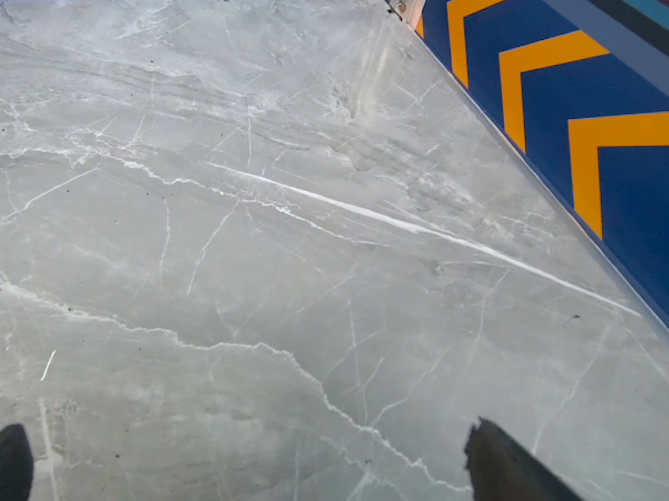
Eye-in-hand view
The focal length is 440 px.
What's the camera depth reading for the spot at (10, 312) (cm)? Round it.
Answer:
17
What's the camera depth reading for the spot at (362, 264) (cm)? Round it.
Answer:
23
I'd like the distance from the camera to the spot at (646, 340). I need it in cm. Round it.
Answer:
25
